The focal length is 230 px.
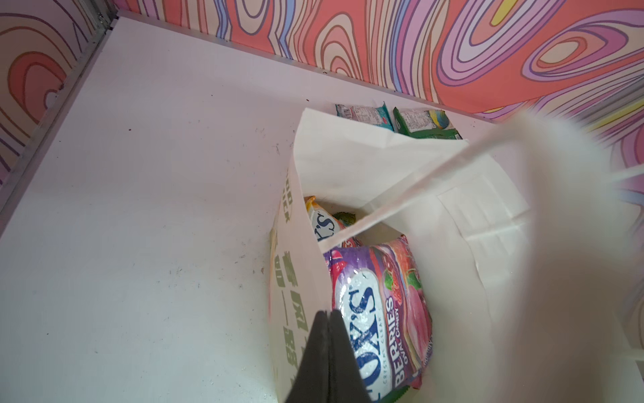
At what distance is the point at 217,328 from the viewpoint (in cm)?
29.2

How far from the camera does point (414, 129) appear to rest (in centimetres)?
49.6

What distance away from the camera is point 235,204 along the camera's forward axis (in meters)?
0.355

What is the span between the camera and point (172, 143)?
1.180ft

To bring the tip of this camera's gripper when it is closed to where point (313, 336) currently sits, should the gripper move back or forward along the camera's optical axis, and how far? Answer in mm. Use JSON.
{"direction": "back", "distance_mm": 17}

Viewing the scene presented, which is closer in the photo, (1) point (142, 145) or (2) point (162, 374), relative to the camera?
(2) point (162, 374)

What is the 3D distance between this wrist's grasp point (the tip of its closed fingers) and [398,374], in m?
0.104

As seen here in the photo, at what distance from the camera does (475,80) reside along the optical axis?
574mm

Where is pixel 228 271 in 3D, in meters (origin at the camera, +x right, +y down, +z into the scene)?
(-0.134, 0.098, 0.319)

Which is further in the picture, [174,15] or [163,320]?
[174,15]

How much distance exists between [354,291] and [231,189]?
278mm

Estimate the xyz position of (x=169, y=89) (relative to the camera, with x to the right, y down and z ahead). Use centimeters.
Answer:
(-26.6, -17.6, 39.2)

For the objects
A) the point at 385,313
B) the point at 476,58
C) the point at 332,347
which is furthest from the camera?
the point at 476,58

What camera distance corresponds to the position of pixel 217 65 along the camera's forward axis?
0.440m

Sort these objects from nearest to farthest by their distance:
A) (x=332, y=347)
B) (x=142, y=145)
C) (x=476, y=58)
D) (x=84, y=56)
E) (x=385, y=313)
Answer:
(x=332, y=347)
(x=385, y=313)
(x=142, y=145)
(x=84, y=56)
(x=476, y=58)

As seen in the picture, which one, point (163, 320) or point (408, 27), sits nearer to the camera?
point (163, 320)

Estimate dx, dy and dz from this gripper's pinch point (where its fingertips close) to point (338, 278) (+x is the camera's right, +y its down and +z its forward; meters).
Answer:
(0.010, -0.001, 0.053)

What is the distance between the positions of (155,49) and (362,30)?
0.402 metres

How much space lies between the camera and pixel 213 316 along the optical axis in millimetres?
295

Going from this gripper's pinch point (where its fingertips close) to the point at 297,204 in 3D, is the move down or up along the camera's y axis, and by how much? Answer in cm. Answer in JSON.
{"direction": "up", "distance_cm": 4.8}

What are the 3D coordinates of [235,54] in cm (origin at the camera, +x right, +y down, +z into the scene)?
(-17.9, -27.6, 46.2)

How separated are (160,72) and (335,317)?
0.496 metres

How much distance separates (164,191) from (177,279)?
12.2 centimetres

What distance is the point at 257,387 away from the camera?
11.11 inches

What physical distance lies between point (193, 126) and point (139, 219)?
162mm

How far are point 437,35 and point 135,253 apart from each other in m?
0.660

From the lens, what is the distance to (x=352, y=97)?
518mm
